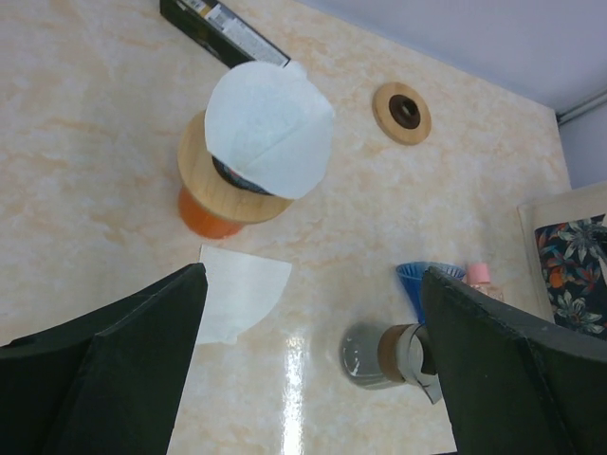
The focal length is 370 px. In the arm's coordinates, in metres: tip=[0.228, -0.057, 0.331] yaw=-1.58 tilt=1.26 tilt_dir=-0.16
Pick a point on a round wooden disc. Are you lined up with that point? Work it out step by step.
Round wooden disc: at (234, 204)
Where the gripper would land if lowered vertically: (194, 332)
Offset right in the picture ≈ 0.003 m
Offset up in the picture ≈ 0.101 m
Picture right, in the arm's axes = (cos(yaw), sin(yaw)) = (cos(-1.58), sin(-1.58)) = (-0.009, -1.000)
Picture up, in the arm's axes = (-sin(yaw), cos(yaw)) = (1.000, -0.009)
Move = offset right × picture right + offset up × picture up = 0.003 × (-0.009, -1.000) + 0.101 × (1.000, -0.009) = (0.101, -0.004) m
New position = tip + move = (0.228, -0.057) + (0.101, -0.004) = (0.329, -0.061) m
Distance to move = √(0.101² + (-0.004)²) = 0.101 m
Lined up (within 0.02 m)? 0.101 ≥ 0.02, so no
